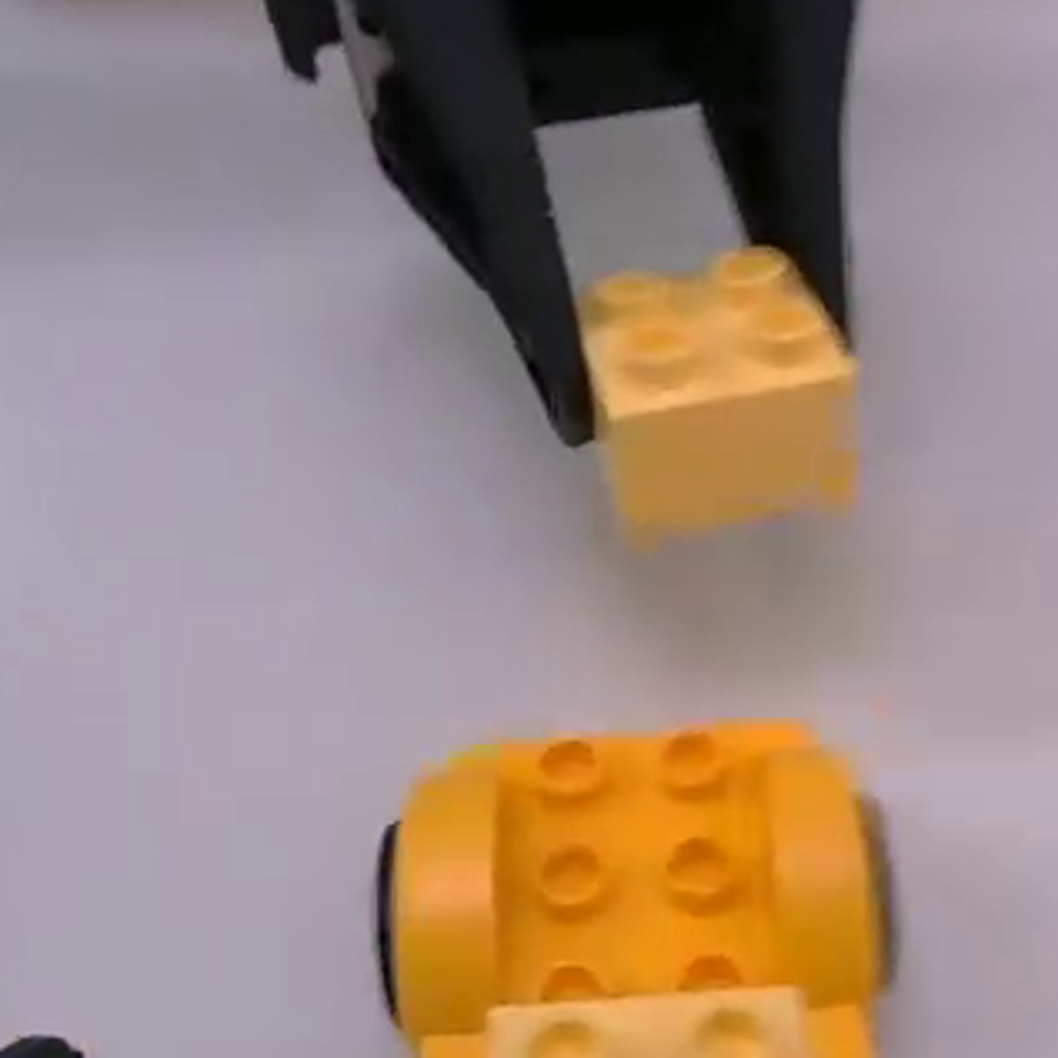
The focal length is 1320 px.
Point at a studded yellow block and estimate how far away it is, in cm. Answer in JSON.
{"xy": [719, 368], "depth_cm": 16.2}
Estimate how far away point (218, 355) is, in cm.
26.3
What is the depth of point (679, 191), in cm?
30.5
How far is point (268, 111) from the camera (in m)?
0.33
